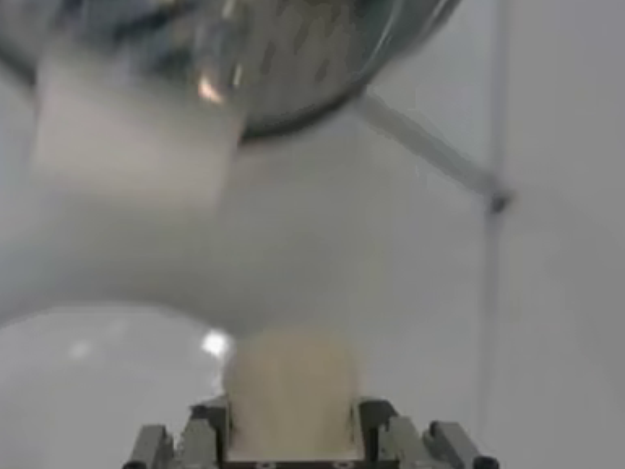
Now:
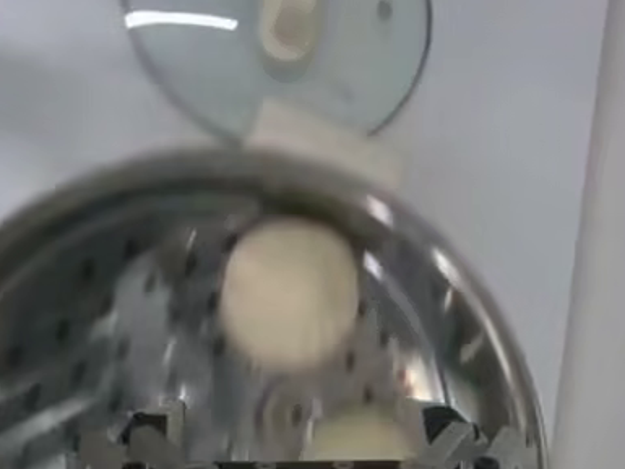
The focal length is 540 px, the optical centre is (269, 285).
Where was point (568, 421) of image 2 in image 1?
[501, 66]
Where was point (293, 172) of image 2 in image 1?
out of view
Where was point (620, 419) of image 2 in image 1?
[546, 70]
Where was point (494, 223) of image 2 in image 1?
out of view
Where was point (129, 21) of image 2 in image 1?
out of view
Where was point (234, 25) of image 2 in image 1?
out of view
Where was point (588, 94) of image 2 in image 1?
out of view
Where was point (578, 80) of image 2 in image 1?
out of view
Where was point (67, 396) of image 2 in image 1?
out of view
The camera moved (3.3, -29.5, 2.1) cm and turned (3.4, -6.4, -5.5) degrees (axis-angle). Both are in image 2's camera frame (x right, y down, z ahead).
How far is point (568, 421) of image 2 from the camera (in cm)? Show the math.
Match in image 1: (501, 66)
Lens distortion: small
Corrected for the turn = (501, 66) rotated by (-3.4, 6.4, 5.5) degrees = (590, 118)
Disparity in y = 118 - 421 = -303 px
Pixels from centre = 118 - 285 = -167 px
Depth = (focal length × move down - pixels from centre × move ahead) / disparity = (540 × (-29.5) - (-167) × 2.1) / (-303) = (-15930 - (-350.7)) / (-303) = -15579.3 / (-303) = 51.4 cm
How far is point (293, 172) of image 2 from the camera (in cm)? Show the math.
Match in image 1: out of view, so can't triangulate
Estimated depth ≈ 23.3 cm
